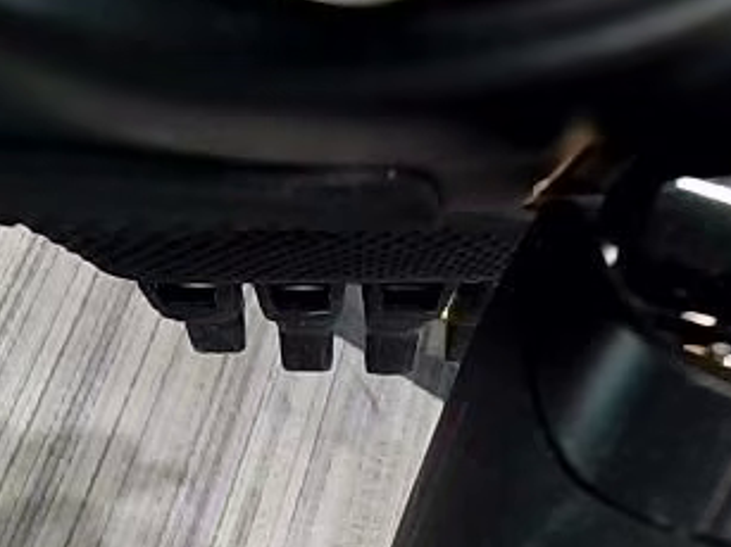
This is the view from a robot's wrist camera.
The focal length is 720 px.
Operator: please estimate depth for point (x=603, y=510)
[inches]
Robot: Roughly 2.4 inches.
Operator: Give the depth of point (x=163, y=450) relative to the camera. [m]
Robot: Estimated at 0.596 metres.
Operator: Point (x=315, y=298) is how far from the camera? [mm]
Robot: 145 millimetres or so.
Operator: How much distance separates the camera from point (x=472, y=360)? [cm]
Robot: It's roughly 7.3 centimetres from the lens.
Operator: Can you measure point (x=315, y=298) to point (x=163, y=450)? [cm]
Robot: I get 50.0 centimetres.
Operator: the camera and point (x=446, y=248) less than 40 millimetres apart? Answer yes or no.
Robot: no
